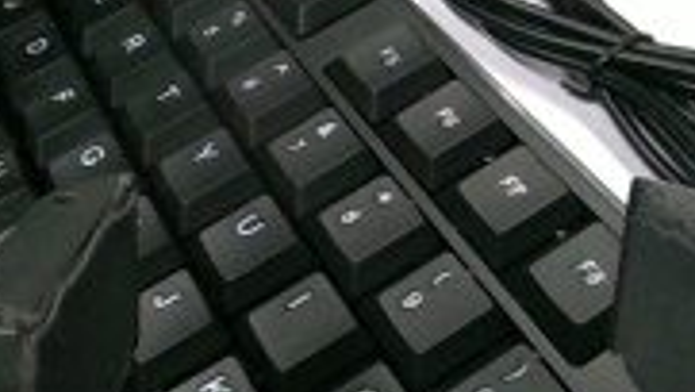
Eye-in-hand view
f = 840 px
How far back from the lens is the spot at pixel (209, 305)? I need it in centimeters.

14.4 centimeters

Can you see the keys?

yep

